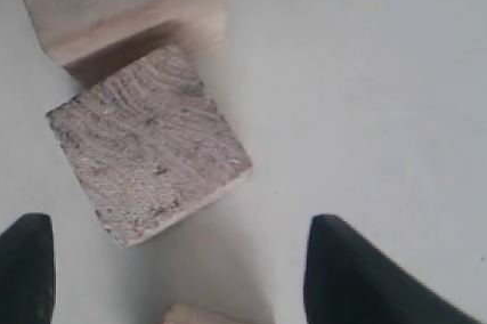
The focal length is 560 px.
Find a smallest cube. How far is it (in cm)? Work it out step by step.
Position in the image: (153, 152)
Edges: (108, 76), (188, 213)
Size in the image = sqrt((188 - 108)^2 + (213 - 76)^2) = 159 px
Physical size ≈ 5.0 cm
Distance = focal length * physical size / size in the image = 560 * 5.0 / 159 = 17.6 cm
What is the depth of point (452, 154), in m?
0.211
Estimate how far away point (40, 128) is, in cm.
23.0
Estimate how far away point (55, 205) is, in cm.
22.4
